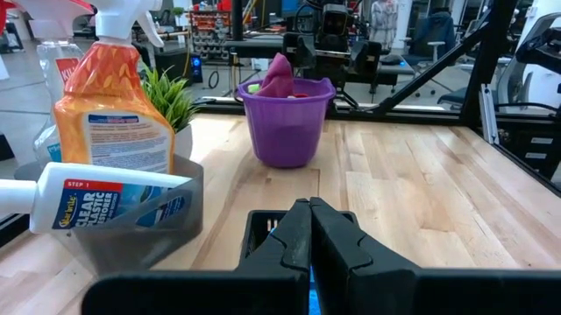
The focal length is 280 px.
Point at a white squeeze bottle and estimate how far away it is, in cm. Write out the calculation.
Position in the image: (81, 195)
Edge pixels: (95, 166), (95, 225)
Span in pixels = 225 - 166 = 59 px
True span ~ 5.4 cm
Distance = focal length * true span / span in pixels = 280 * 5.4 / 59 = 25.6 cm
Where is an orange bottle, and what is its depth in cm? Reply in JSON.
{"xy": [117, 135], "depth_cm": 28.4}
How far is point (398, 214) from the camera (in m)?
0.384
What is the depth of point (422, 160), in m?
0.533
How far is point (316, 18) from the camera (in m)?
0.584
